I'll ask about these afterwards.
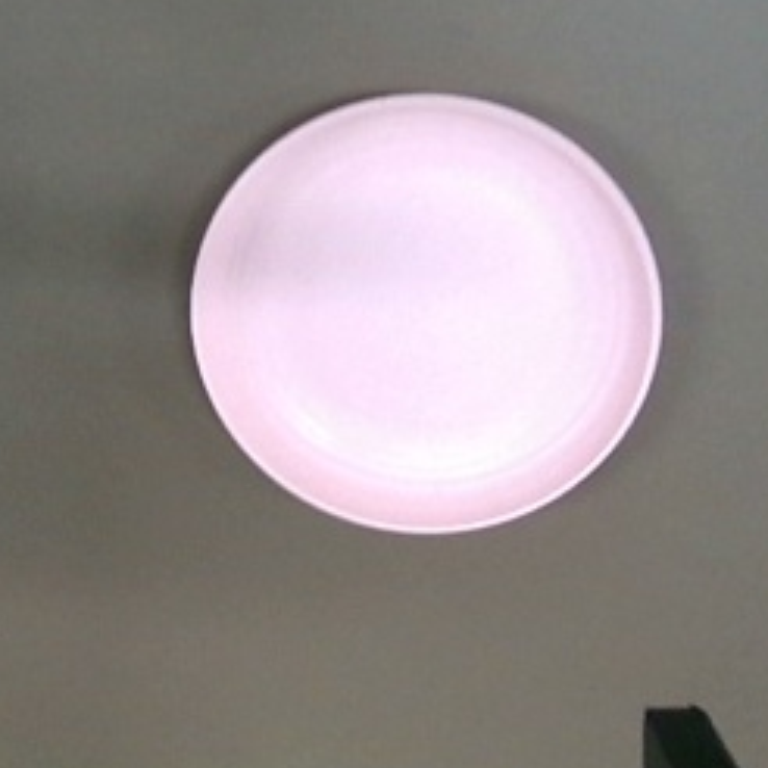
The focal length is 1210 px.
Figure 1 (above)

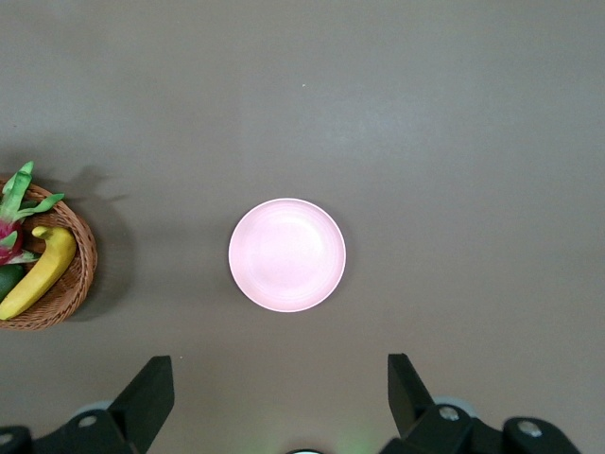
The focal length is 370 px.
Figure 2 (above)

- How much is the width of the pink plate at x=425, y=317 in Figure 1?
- 7.8 inches.
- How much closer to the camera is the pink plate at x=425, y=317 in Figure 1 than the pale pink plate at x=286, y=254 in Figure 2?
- 4.3 inches.
